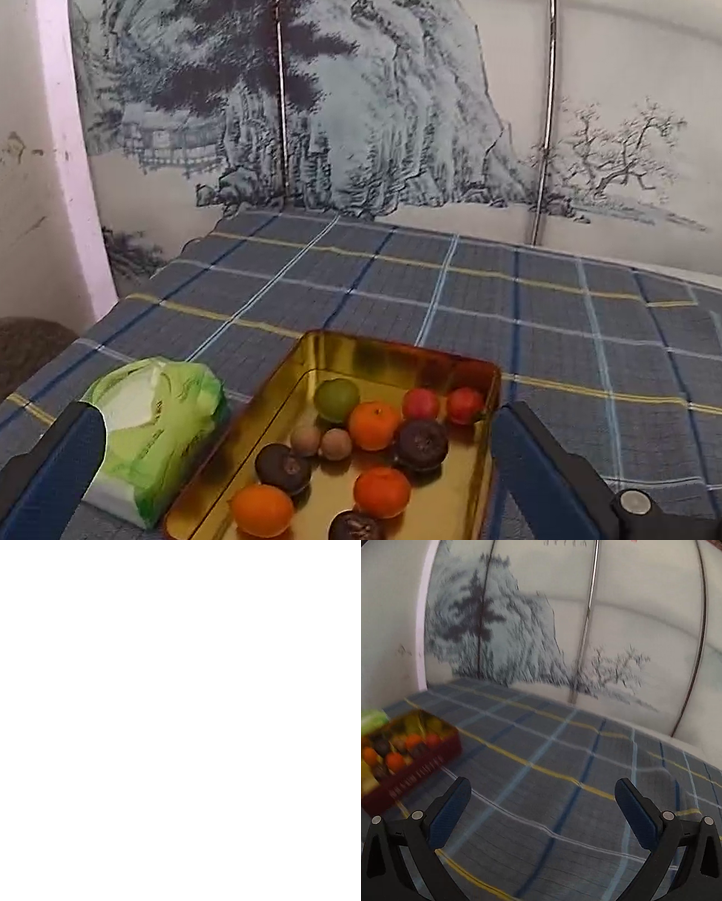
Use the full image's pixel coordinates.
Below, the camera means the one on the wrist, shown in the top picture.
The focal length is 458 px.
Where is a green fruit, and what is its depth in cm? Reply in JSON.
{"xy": [337, 397], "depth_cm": 35.5}
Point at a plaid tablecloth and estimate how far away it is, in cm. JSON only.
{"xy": [561, 303], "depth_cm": 51.4}
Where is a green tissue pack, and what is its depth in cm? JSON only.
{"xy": [153, 437], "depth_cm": 28.0}
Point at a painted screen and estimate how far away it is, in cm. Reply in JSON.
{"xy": [413, 30], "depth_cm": 68.4}
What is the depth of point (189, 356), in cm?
45.3
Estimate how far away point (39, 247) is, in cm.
97.3
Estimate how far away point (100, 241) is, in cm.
108.0
